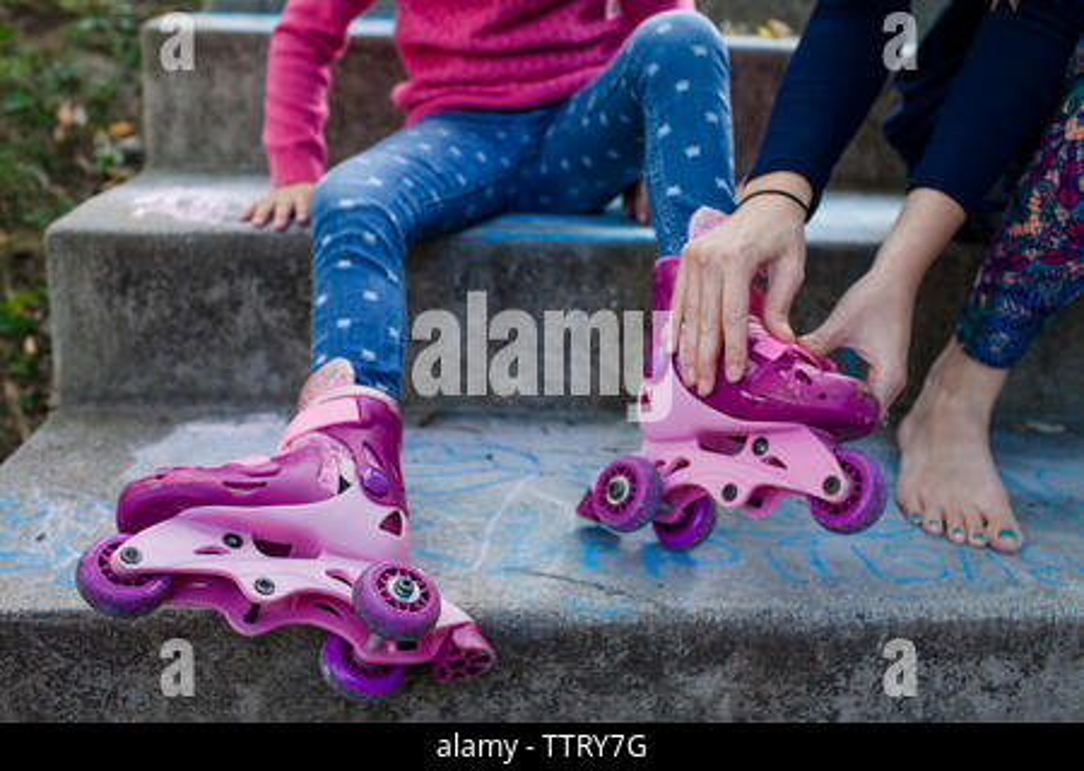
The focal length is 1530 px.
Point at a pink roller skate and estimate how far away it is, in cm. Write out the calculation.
Location: (297, 548)
Edge pixels: (119, 504), (490, 649)
Size in the image = √((490 - 119)² + (649 - 504)²) = 398 px
Physical size ≈ 25.4 cm
Distance = focal length · physical size / size in the image = 1530 · 25.4 / 398 = 97.6 cm
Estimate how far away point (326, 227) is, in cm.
116.4
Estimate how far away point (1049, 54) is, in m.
1.10
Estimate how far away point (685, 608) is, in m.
1.03
